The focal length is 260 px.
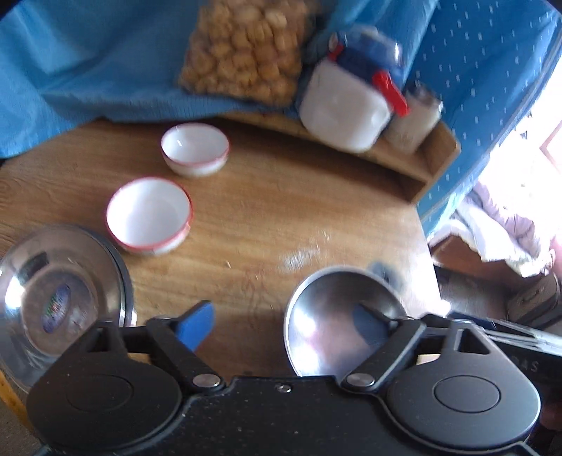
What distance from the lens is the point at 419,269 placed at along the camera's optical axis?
0.334 m

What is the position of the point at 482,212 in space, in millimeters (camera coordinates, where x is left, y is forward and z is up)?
(-962, 1001, 147)

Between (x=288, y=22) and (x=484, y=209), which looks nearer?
(x=288, y=22)

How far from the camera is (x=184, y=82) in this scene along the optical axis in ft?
0.933

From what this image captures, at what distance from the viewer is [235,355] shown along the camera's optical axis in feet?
0.696

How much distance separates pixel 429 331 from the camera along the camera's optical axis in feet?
0.274

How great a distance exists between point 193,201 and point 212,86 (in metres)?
0.154

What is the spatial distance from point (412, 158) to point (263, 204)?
0.832 ft

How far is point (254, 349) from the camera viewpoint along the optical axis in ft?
0.722

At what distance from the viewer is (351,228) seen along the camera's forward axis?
0.339 metres

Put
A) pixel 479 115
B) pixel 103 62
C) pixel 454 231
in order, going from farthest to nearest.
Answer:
1. pixel 454 231
2. pixel 479 115
3. pixel 103 62

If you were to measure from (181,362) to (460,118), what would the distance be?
508 millimetres

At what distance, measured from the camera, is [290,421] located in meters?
0.046

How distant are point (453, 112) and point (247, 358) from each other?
1.584ft

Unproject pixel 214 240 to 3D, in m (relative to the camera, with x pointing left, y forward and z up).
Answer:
(0.073, 0.271, 0.002)

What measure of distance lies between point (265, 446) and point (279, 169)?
355 mm

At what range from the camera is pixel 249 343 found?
0.729 ft

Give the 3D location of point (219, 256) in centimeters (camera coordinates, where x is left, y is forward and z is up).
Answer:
(6.6, 26.1, -1.5)

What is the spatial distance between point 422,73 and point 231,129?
1.078 ft

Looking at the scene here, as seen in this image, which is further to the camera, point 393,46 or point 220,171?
point 220,171

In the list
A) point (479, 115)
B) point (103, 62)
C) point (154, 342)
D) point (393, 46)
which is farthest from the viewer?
point (479, 115)

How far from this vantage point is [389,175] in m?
0.445

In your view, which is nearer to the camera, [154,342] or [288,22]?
[154,342]
